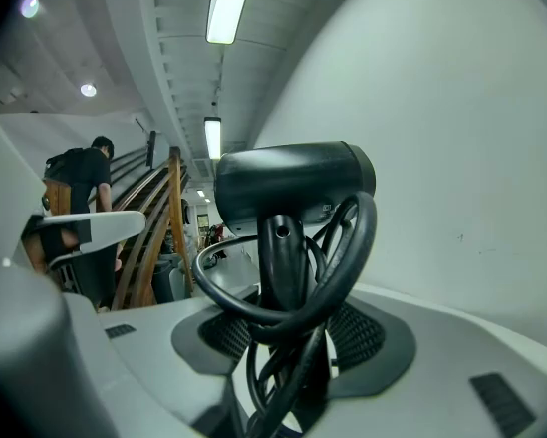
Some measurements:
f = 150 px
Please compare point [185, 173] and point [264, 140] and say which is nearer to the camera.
Point [264, 140]

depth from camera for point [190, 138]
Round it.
2.5 m

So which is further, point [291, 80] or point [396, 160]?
Point [291, 80]

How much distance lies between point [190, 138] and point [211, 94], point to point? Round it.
1.3 m

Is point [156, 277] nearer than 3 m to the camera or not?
Yep

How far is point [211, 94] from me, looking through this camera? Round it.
1.5 m

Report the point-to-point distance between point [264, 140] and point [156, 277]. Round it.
2.1 m

